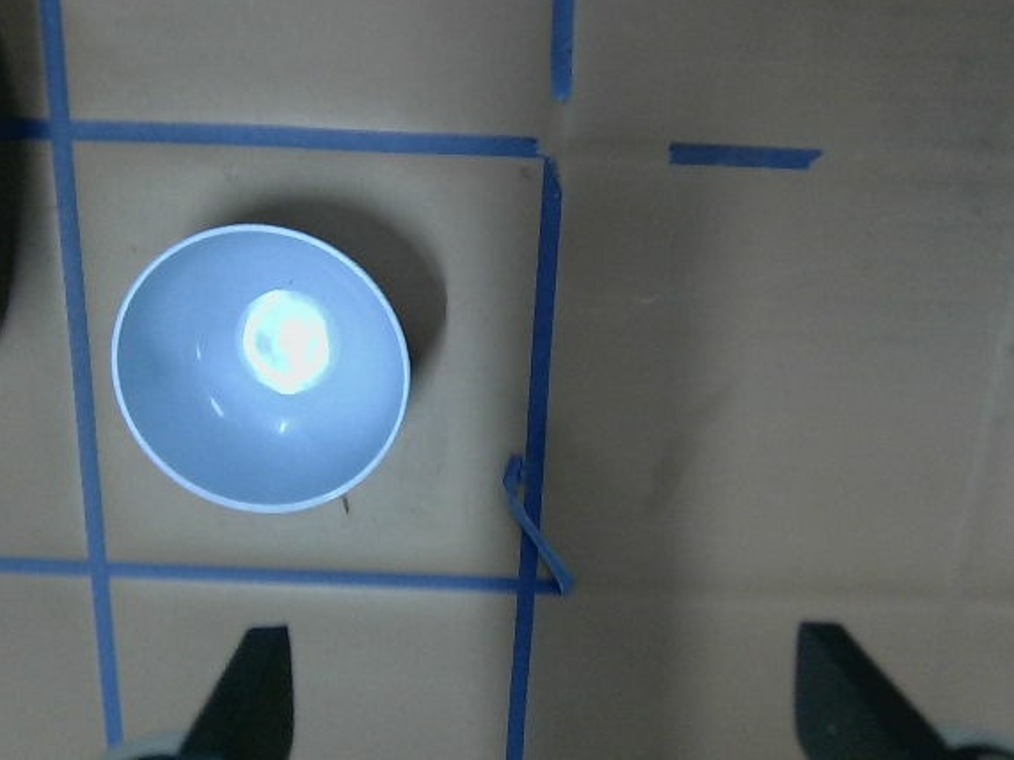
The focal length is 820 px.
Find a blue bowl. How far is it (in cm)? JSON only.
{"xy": [260, 356], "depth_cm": 42.7}
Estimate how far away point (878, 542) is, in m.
0.455
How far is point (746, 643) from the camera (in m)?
0.473
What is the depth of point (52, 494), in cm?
45.0
